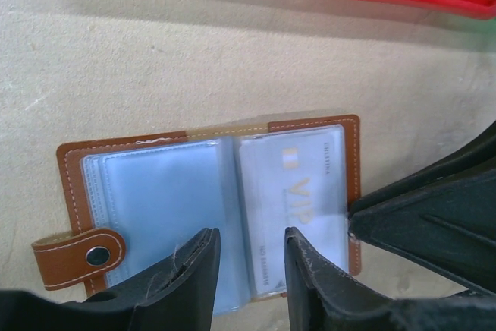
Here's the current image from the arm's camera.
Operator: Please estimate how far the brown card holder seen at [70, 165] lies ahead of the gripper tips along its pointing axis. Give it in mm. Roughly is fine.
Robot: approx. 22 mm
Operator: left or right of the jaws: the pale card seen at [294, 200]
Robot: right
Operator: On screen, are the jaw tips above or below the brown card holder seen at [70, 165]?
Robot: below
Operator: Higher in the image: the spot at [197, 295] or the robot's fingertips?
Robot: the robot's fingertips
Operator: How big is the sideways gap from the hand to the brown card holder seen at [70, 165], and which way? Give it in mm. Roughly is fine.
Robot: left: 82 mm
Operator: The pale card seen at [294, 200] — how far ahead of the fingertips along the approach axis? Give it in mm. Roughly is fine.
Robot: approx. 34 mm
